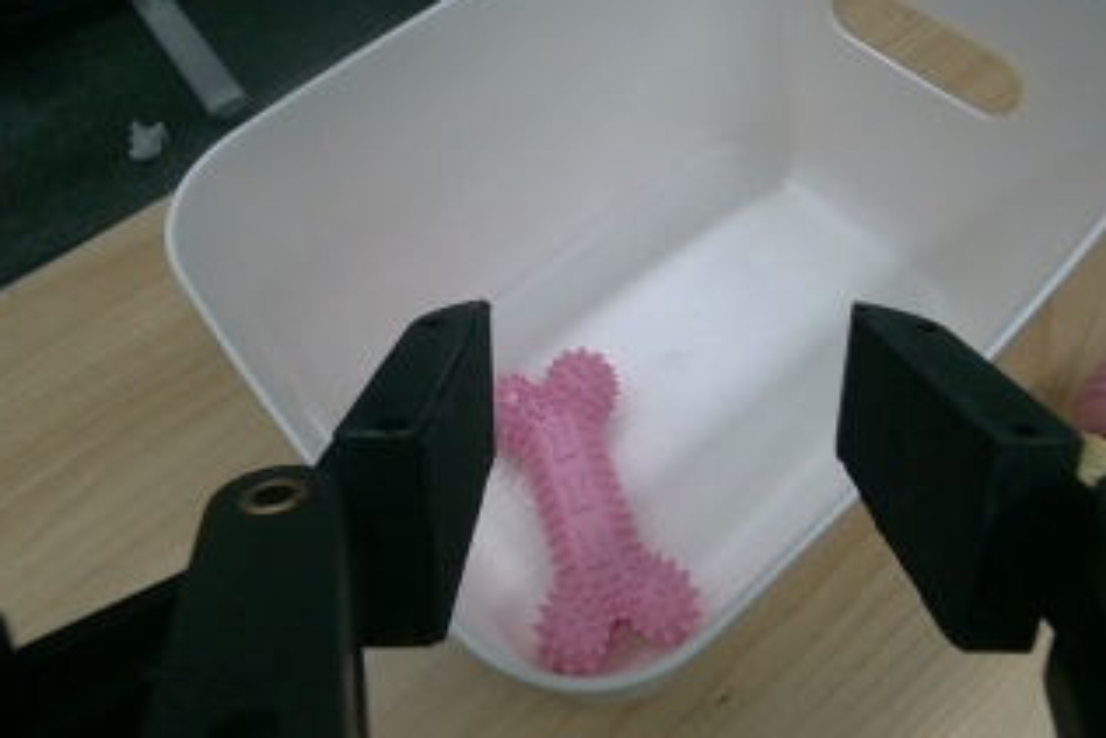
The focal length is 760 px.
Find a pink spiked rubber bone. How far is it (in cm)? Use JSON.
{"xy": [596, 533], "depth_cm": 26.8}
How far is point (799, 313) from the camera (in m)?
0.34
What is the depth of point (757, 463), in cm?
30.7
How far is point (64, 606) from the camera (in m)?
0.29
